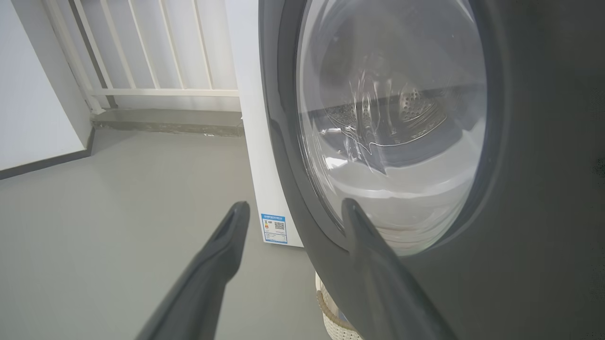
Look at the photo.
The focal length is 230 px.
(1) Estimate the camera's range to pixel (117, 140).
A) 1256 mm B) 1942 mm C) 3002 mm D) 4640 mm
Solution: A
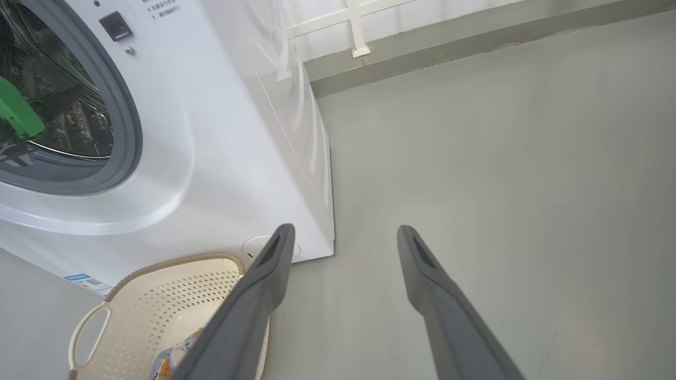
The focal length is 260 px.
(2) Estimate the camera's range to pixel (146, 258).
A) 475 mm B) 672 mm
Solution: A
